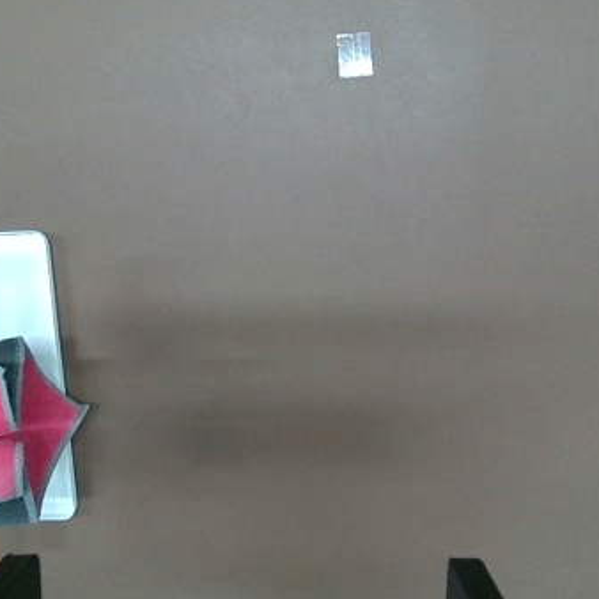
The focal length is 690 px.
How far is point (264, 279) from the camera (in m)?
0.534
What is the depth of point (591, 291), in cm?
52.8
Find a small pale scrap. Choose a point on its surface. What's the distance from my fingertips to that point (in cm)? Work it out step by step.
Where the fingertips would meet: pixel (247, 570), depth: about 16.4 cm
Small pale scrap: pixel (353, 46), depth: about 49.8 cm
Ahead = object depth - fingertip depth = 49.8 - 16.4 = 33.4 cm
Right of the fingertips: about 5.6 cm
Down from the fingertips: about -25.4 cm
Total distance = sqrt(ahead^2 + right^2 + down^2) = sqrt(33.4^2 + 5.6^2 + (-25.4)^2) = 42.3 cm
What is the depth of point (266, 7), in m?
0.495
